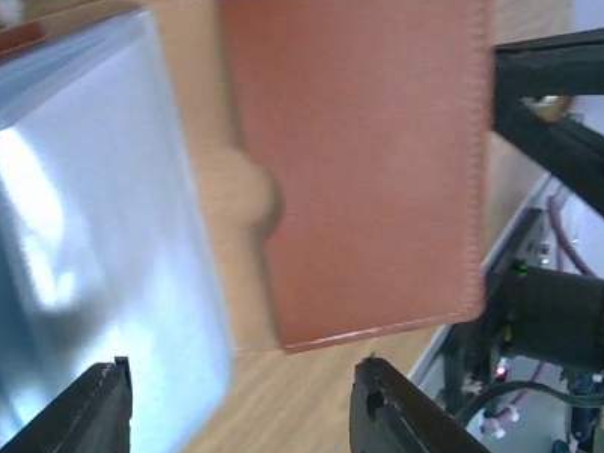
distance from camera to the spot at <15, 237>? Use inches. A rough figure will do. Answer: ~4 inches
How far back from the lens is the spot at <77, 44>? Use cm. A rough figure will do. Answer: ~10 centimeters
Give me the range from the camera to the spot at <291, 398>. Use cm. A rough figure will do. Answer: ~22 centimeters
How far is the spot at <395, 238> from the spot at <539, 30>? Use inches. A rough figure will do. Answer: ~15 inches
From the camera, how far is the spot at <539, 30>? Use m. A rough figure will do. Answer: ~0.45 meters
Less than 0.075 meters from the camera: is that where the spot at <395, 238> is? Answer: no
